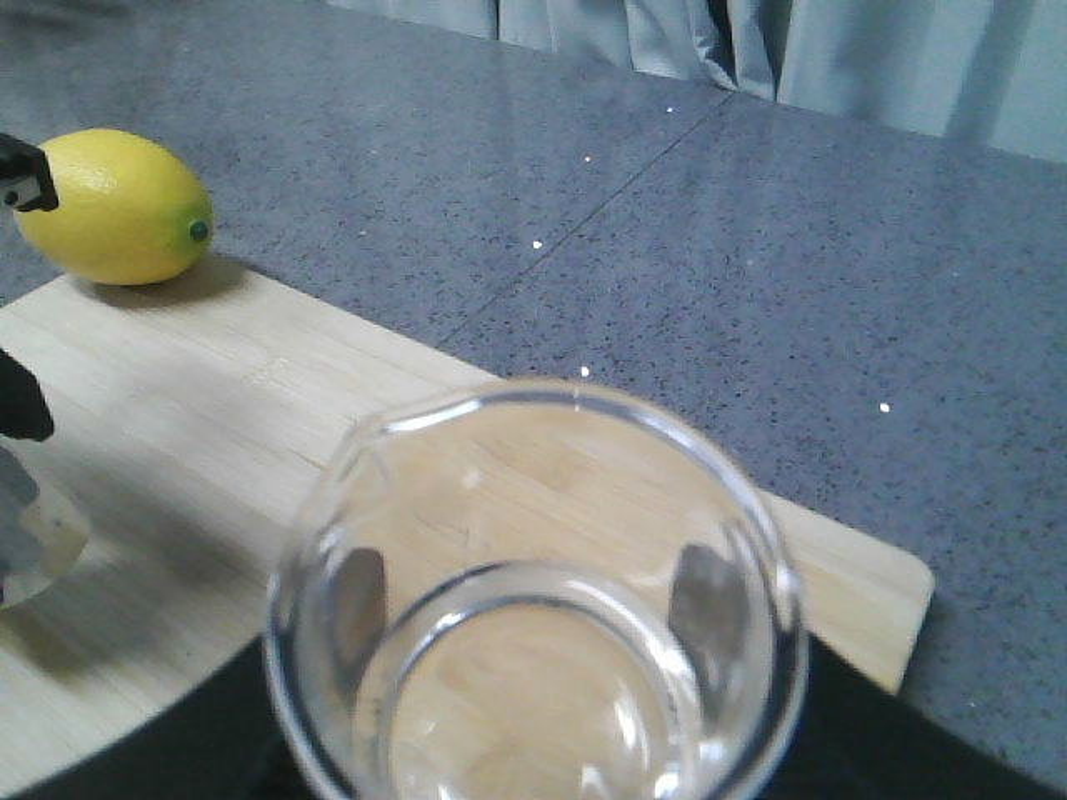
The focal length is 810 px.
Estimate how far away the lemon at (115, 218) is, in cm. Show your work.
Real span ≈ 6.2 cm
Edges: (94, 280), (144, 139)
Apparent span = sqrt((144 - 94)^2 + (280 - 139)^2) = 150 px
Distance = focal length * real span / apparent span = 810 * 6.2 / 150 = 33.5 cm
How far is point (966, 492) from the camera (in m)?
0.293
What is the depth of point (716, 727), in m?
0.096
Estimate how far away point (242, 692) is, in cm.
7.7
